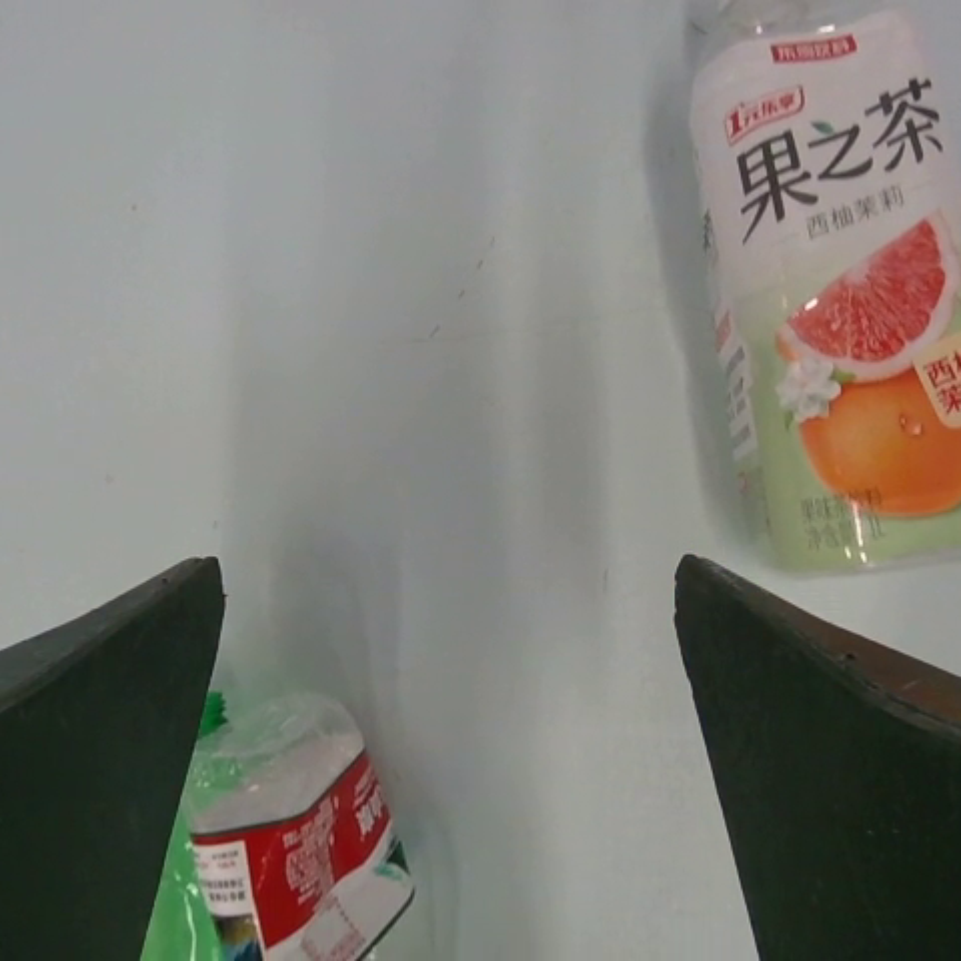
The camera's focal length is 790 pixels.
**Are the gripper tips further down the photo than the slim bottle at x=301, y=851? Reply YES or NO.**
NO

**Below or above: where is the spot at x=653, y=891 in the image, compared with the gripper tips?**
below

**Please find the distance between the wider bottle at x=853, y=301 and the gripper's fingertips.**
0.161 meters

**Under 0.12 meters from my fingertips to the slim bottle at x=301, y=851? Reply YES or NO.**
NO

